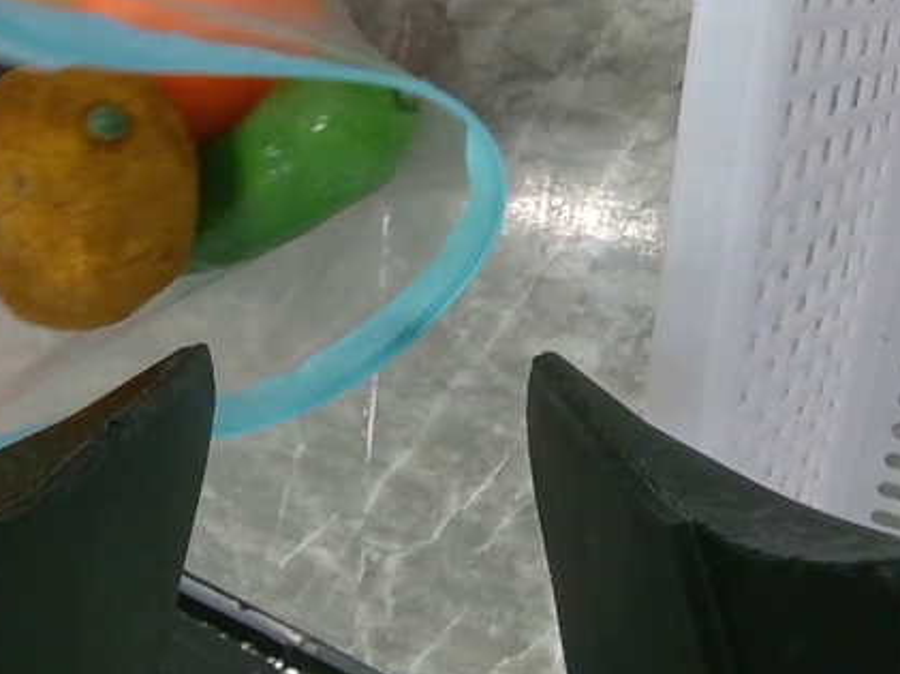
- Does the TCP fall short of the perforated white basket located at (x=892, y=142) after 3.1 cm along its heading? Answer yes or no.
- yes
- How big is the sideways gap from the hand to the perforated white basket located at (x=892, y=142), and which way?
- My estimate is 12.3 cm right.
